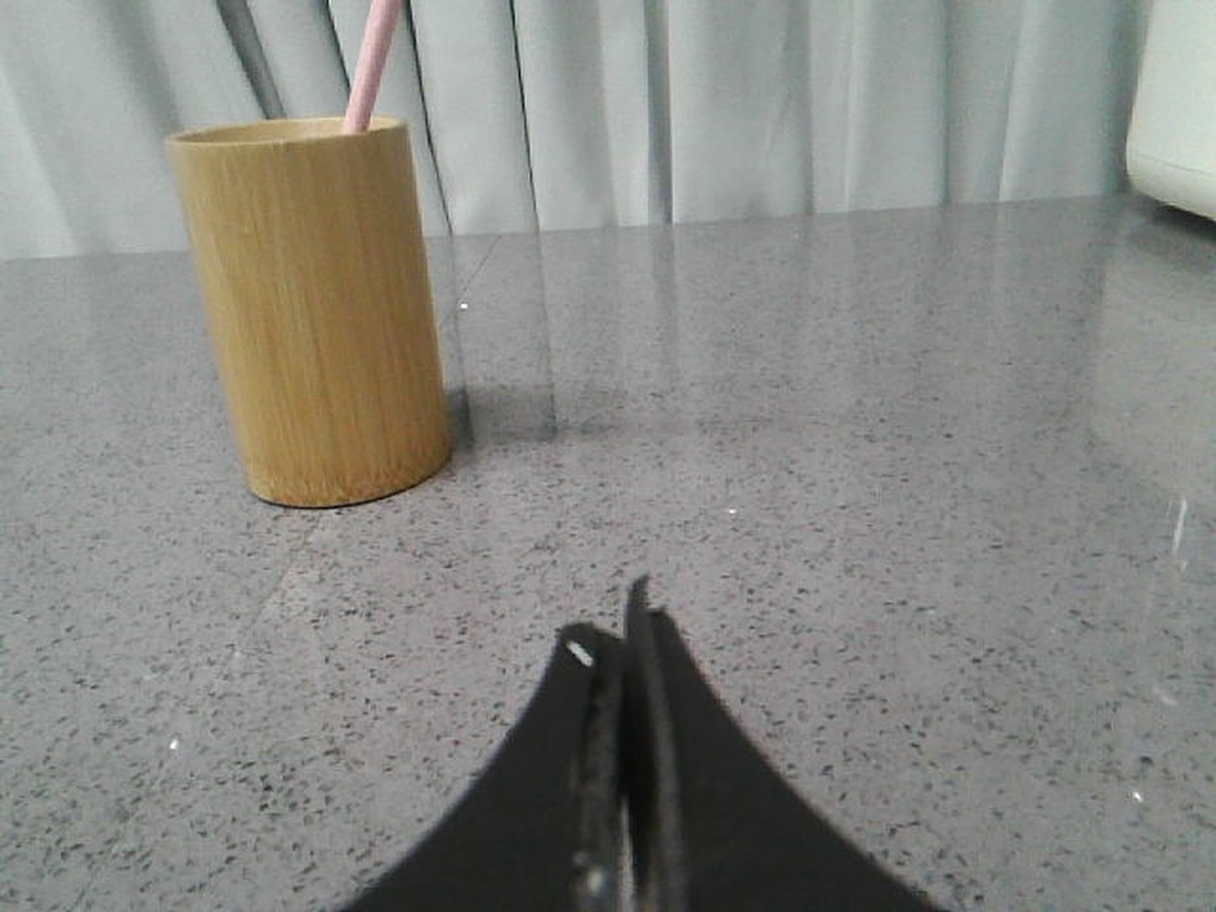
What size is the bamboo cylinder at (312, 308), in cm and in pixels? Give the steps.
Physical size: about 15.1 cm
Edge pixels: (284, 120), (342, 505)
Size in the image = sqrt((342 - 284)^2 + (505 - 120)^2) = 389 px
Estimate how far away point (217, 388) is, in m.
0.474
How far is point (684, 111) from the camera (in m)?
0.710
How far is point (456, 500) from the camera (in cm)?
34.6
